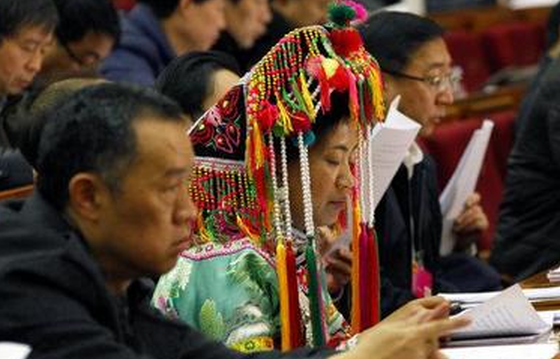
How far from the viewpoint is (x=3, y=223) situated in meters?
4.10

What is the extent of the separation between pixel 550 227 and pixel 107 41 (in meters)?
1.25

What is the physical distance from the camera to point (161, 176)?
4.14m

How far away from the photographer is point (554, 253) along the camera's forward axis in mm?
8545

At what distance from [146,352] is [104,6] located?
4.66 meters

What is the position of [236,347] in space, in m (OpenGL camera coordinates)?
(-0.06, -0.24, -5.12)

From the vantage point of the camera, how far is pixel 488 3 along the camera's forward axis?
17.1 metres

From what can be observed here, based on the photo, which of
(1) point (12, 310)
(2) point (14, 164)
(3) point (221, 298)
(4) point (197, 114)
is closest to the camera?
(1) point (12, 310)

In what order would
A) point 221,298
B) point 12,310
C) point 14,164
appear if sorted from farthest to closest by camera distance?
point 14,164 > point 221,298 > point 12,310

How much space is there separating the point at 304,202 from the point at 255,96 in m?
0.18

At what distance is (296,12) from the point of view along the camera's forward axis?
12.1m

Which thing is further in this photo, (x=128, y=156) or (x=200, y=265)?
(x=200, y=265)

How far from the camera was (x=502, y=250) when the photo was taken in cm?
883

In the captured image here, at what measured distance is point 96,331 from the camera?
3900mm

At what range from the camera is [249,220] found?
17.8ft

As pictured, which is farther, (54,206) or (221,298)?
(221,298)

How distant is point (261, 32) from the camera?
35.6 ft

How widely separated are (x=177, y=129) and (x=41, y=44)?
4128 mm

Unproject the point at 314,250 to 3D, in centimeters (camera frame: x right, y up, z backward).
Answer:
(5, -11, -541)

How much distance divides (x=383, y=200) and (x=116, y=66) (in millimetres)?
2645

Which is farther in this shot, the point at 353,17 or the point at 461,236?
the point at 461,236

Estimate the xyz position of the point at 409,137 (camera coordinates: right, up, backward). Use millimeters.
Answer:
(251, 82, -6977)

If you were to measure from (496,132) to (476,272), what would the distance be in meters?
2.24
